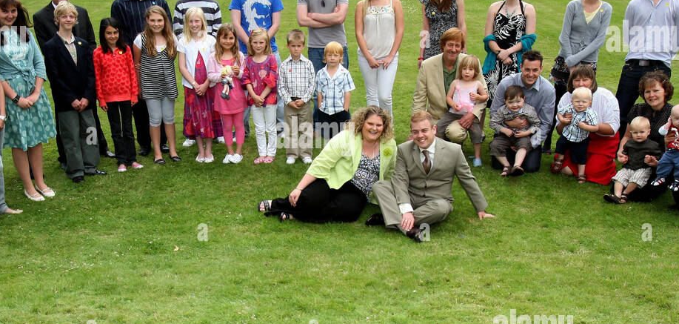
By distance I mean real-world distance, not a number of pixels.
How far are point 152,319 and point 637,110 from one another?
6146mm

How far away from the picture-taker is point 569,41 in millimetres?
8548

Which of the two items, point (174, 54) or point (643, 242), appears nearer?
point (643, 242)

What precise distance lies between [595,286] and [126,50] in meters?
6.11

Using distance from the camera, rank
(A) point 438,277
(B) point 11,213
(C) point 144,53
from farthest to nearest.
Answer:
1. (C) point 144,53
2. (B) point 11,213
3. (A) point 438,277

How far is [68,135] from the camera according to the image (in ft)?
26.0

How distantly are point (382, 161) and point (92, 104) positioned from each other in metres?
3.89

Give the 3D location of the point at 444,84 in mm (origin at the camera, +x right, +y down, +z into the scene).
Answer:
(1387, -1028, 8499)

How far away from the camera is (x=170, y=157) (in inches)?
349

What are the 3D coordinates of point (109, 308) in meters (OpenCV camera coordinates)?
(-1.88, 1.19, 5.12)

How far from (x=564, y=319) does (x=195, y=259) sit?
10.9 ft

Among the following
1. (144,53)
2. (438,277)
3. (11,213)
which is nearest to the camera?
(438,277)

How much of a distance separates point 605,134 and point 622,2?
13.0 metres

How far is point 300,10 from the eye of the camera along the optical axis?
8837 millimetres

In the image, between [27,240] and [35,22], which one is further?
[35,22]

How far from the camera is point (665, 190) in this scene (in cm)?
739

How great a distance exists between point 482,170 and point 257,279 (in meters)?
3.95

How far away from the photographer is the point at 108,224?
685 cm

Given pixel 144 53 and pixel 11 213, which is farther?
pixel 144 53

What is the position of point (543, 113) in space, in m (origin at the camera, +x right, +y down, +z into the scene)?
(2.61, -0.63, 8.29)

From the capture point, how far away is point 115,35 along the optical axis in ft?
26.1

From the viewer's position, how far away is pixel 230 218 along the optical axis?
277 inches

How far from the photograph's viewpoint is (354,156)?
23.1 ft
